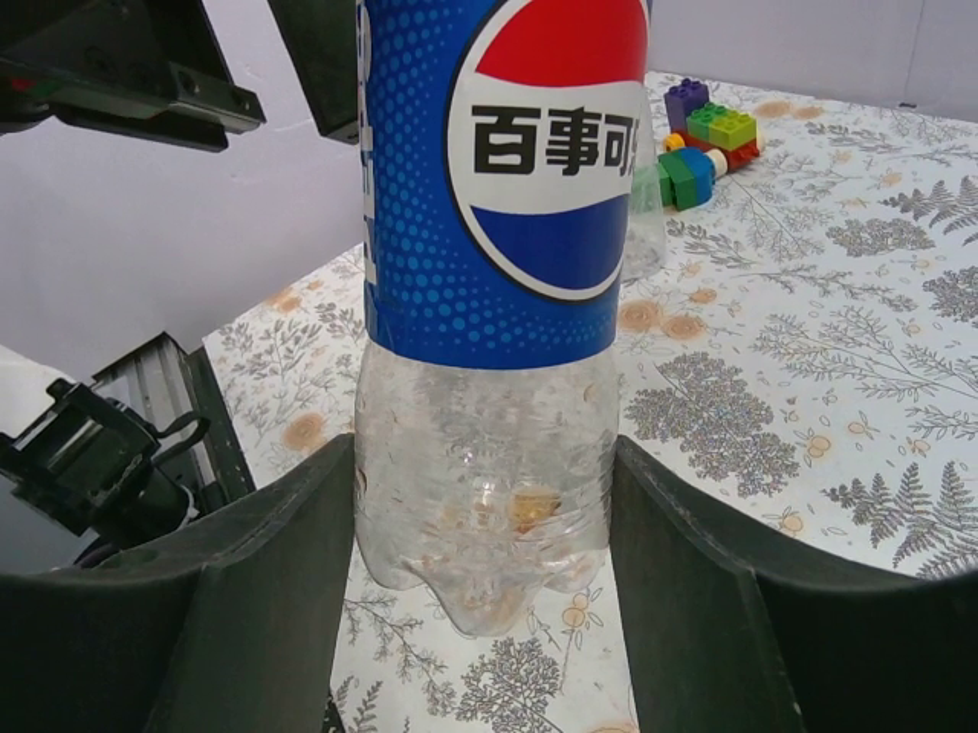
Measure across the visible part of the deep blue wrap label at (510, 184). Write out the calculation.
Physical span ~ 4.8 cm
Endpoints: (364, 184), (630, 184)
Span in pixels = 630 - 364 = 266 px
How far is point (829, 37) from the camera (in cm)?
61.7
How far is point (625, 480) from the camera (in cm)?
12.6
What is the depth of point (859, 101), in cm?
62.6
